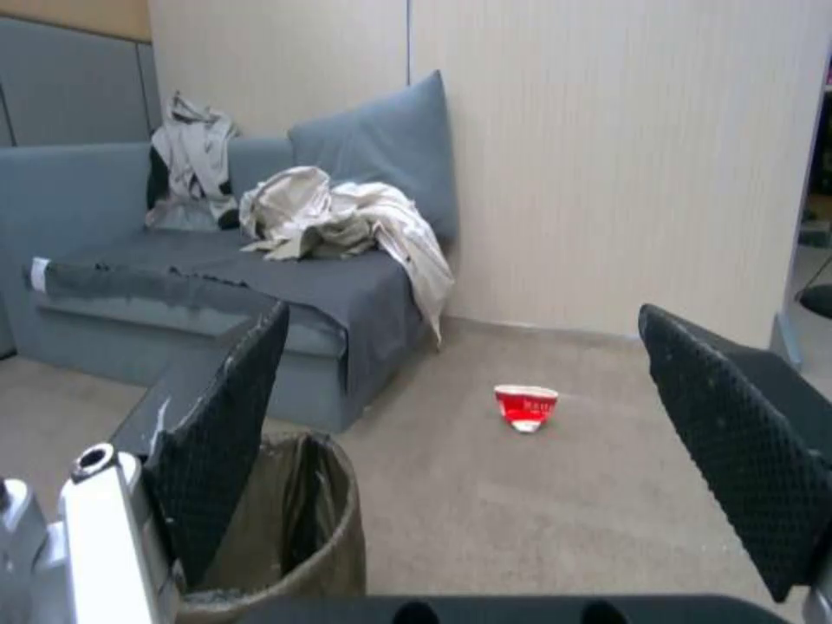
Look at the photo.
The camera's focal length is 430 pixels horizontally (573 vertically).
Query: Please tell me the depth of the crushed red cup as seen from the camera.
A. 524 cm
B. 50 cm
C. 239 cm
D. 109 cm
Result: D.
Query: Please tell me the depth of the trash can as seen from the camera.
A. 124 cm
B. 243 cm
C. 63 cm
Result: C.
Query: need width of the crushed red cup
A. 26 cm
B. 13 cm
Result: B.
